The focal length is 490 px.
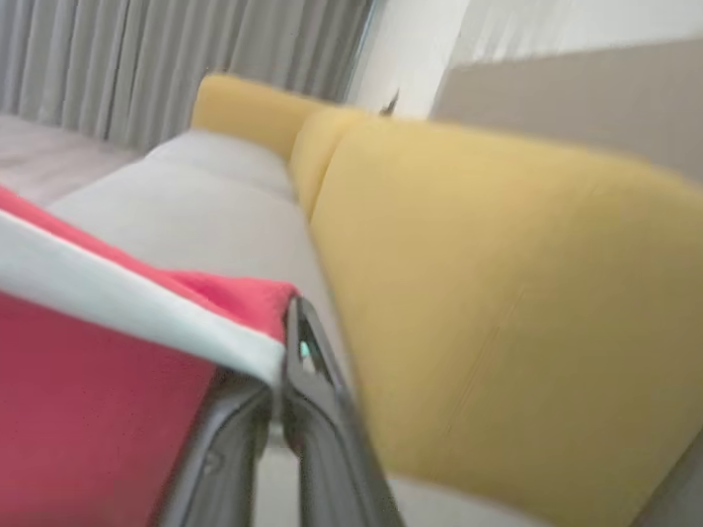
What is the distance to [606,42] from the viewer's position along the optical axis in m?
1.443

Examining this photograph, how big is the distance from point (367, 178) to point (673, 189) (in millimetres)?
606

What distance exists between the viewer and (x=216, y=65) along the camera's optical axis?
11.106 feet

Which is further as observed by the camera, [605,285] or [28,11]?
[28,11]

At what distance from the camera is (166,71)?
10.902ft

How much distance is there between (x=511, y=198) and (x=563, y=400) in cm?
21.3

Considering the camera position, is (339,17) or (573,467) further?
(339,17)

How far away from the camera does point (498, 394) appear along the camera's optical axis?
523 mm

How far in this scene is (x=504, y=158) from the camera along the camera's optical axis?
2.034 feet

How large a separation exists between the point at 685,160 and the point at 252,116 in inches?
92.91

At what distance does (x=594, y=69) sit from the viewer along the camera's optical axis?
0.997 metres

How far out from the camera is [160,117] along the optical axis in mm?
3408

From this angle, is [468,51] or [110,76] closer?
[468,51]

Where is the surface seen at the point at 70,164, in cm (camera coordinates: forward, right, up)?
(244.9, -152.5, 54.7)

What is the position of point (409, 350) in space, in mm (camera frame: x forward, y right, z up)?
(615, 69, -108)

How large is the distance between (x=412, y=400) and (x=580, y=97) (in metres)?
0.743

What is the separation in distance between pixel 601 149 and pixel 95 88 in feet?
11.192

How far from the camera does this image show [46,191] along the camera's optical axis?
1887 mm

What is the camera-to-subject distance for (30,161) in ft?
7.314

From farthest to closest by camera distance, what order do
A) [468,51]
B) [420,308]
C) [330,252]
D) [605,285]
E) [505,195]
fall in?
[468,51]
[330,252]
[420,308]
[505,195]
[605,285]

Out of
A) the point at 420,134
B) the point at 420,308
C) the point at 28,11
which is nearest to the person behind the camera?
the point at 420,308

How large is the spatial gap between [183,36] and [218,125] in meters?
1.004

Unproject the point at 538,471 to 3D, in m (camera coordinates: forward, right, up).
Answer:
(0.551, 0.199, -0.224)
